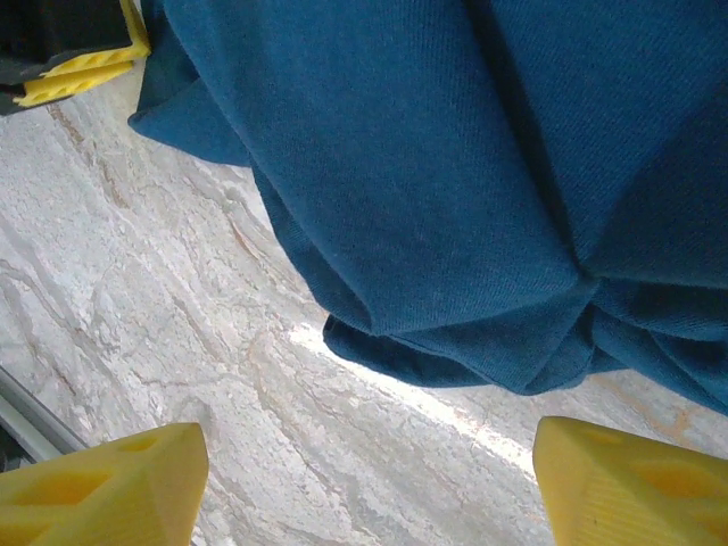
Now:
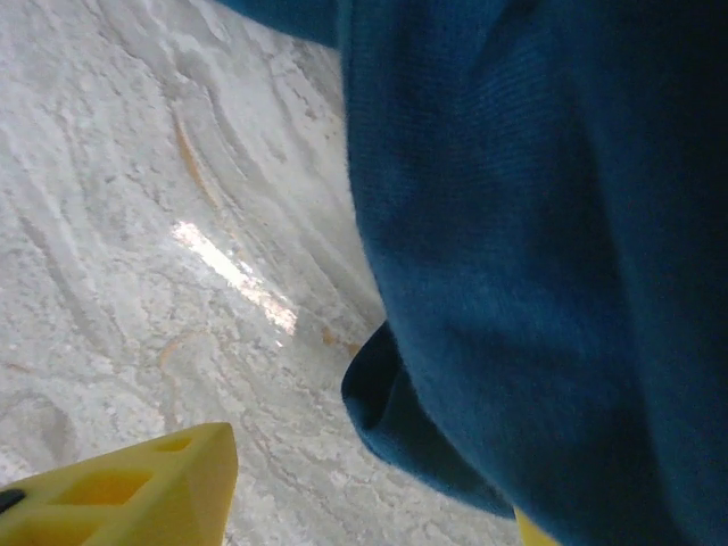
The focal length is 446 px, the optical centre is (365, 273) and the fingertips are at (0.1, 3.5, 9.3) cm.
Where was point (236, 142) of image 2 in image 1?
[259, 224]
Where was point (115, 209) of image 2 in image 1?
[213, 277]
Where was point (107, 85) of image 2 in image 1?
[199, 216]
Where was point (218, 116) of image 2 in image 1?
[248, 214]
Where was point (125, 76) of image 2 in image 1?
[206, 209]
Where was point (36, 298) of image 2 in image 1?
[185, 339]
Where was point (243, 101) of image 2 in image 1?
[257, 203]
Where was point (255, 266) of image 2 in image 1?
[281, 285]
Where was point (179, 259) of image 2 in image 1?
[246, 294]
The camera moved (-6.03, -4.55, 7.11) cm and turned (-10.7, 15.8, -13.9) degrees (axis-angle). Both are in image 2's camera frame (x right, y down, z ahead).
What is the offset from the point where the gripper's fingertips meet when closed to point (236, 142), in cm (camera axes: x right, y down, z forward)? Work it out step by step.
Match in image 1: (259, 224)
Lens distortion: small
Corrected for the turn = (259, 224) rotated by (10.7, -15.8, 13.9) degrees = (137, 81)
Parallax in x = 137 - 236 = -99 px
Pixels from centre = 137 - 365 = -228 px
Depth = (focal length * move right - pixels from centre * move ahead) / parallax = (446 * (-6.03) - (-228) * 7.11) / (-99) = (-2689.38 - (-1621.08)) / (-99) = -1068.3 / (-99) = 10.8 cm
Right of the camera = (x - centre x) * depth / focal length = (236 - 365) * 10.8 / 446 = -3.1 cm
Down from the camera = (y - centre y) * depth / focal length = (142 - 273) * 10.8 / 446 = -3.2 cm
From the fingertips = (right, down, depth) - fingertips = (-3.1, -3.2, 10.8) - (0.1, 3.5, 9.3) = (-3.2, -6.7, 1.5) cm
Between the fingers? no
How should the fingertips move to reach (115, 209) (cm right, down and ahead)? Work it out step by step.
Match in image 1: (213, 277)
Lens distortion: small
Corrected for the turn = (213, 277) rotated by (10.7, -15.8, 13.9) degrees = (67, 127)
Parallax in y = 127 - 209 = -82 px
Pixels from centre = 127 - 273 = -146 px
Depth = (focal length * move down - pixels from centre * move ahead) / parallax = (446 * (-4.55) - (-146) * 7.11) / (-82) = (-2029.3 - (-1038.06)) / (-82) = -991.24 / (-82) = 12.1 cm
Right of the camera = (x - centre x) * depth / focal length = (115 - 365) * 12.1 / 446 = -6.8 cm
Down from the camera = (y - centre y) * depth / focal length = (209 - 273) * 12.1 / 446 = -1.7 cm
From the fingertips = (right, down, depth) - fingertips = (-6.8, -1.7, 12.1) - (0.1, 3.5, 9.3) = (-6.9, -5.2, 2.8) cm
Between the fingers? no
